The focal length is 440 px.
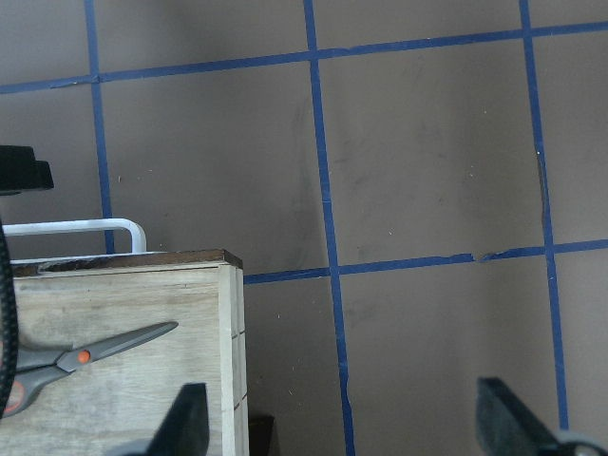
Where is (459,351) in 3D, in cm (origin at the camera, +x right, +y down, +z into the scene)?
(16.9, 13.3, 48.3)

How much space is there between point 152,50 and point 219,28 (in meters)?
0.078

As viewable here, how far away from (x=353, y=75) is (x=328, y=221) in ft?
0.532

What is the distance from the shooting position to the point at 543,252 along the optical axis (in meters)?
0.482

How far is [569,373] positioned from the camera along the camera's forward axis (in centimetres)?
48.3

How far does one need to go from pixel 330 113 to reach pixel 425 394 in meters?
0.326

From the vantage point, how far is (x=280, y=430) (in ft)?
1.593

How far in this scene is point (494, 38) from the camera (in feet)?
1.574

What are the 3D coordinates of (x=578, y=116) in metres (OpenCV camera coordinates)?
(0.298, -0.124, 0.480)

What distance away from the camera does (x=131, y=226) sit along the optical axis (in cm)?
35.9

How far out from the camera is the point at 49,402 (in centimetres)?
37.3

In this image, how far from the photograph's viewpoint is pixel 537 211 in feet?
1.580

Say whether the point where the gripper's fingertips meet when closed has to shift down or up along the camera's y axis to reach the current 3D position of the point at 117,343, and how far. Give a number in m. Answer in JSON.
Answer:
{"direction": "down", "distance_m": 0.039}

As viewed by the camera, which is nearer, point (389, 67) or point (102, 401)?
point (102, 401)

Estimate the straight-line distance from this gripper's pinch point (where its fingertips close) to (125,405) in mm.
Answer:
282

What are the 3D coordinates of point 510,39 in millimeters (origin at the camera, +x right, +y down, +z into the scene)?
(224, -208, 480)

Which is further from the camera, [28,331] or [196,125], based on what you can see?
[196,125]

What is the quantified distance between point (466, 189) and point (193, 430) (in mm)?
424

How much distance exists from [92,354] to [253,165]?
0.241 meters

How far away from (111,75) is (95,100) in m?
0.032

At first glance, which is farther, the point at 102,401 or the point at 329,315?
the point at 329,315

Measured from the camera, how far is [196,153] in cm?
48.3

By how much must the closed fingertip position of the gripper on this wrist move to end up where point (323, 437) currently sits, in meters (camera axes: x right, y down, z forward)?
(0.008, 0.171, 0.325)

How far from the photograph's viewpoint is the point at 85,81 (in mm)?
483

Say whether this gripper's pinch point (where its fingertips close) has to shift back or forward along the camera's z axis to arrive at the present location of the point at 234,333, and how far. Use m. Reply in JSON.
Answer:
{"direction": "forward", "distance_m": 0.185}
